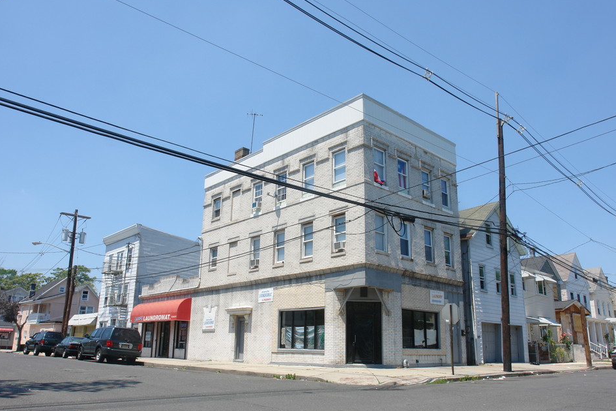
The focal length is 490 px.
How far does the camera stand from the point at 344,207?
873 inches

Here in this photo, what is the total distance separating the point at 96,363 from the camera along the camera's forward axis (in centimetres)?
2259

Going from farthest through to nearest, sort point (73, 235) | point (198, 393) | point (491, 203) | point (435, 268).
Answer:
point (73, 235)
point (491, 203)
point (435, 268)
point (198, 393)

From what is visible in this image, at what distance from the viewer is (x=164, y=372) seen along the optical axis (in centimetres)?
1849

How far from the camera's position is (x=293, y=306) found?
75.9 feet

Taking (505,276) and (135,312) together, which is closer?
(505,276)

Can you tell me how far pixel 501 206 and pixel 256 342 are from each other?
44.5 feet

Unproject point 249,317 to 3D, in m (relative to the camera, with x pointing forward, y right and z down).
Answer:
(25.82, -3.10, 5.97)

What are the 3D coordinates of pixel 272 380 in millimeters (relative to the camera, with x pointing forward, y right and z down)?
(15892, -1160, 5770)

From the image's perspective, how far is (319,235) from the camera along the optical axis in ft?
75.6

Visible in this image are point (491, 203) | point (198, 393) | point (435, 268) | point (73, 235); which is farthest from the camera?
point (73, 235)

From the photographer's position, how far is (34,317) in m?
58.5

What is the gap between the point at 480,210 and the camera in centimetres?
3084

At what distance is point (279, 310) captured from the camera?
78.6ft

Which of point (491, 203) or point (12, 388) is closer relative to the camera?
point (12, 388)

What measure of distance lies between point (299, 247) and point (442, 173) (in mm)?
9015

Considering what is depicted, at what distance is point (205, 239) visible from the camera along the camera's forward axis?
101 ft

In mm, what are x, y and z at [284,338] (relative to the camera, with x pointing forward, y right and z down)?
(23488, -1140, 6485)

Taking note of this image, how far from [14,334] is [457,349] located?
204 feet

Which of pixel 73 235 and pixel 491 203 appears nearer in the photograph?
pixel 491 203

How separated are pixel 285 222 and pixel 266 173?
115 inches

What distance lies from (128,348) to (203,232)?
893cm

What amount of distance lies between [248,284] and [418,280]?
358 inches
